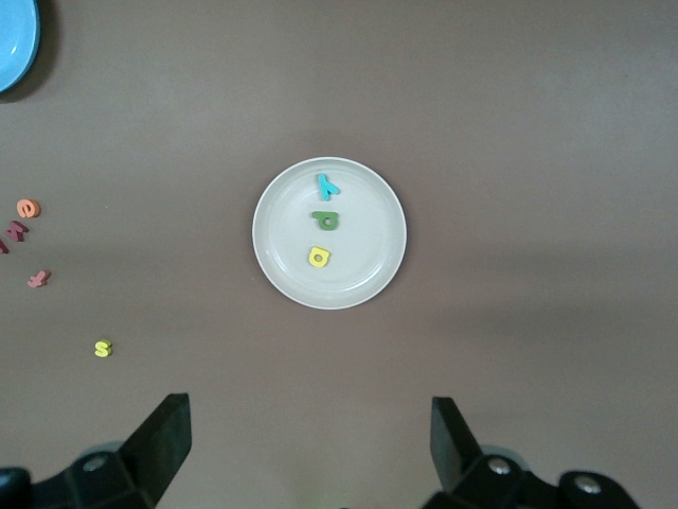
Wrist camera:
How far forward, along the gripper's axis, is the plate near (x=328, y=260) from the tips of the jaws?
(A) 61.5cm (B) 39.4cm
(B)

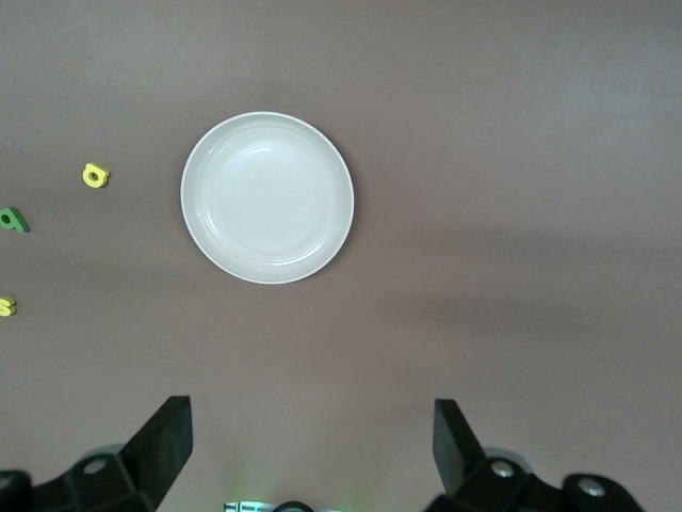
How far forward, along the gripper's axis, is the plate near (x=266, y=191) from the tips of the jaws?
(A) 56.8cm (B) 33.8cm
(B)

